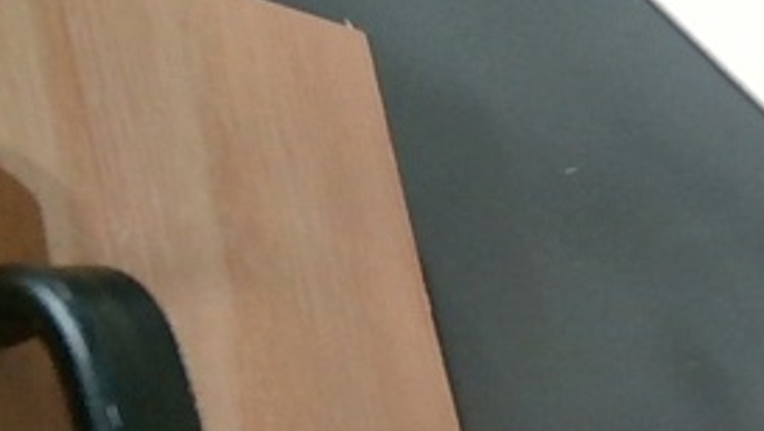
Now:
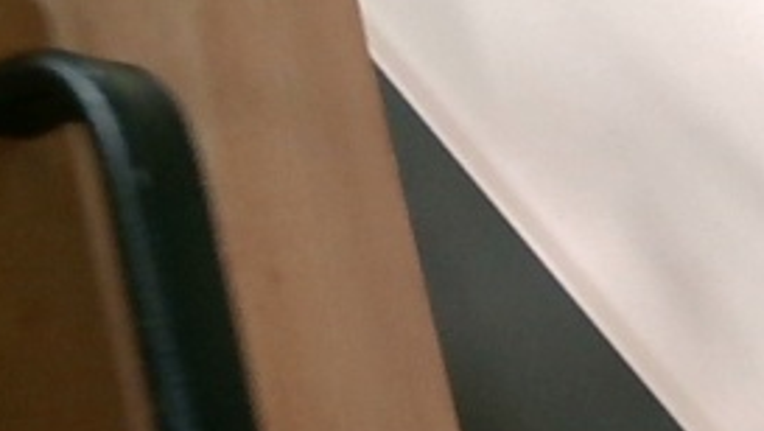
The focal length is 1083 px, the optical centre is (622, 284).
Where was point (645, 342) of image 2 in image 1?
out of view
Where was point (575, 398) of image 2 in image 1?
out of view
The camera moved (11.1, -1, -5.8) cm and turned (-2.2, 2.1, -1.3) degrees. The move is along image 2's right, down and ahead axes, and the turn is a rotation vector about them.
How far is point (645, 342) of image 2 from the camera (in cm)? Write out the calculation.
Same point in image 1: out of view, so can't triangulate
Depth ~ 38.8 cm
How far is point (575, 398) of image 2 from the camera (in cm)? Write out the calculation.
Same point in image 1: out of view, so can't triangulate
Depth ~ 40.3 cm
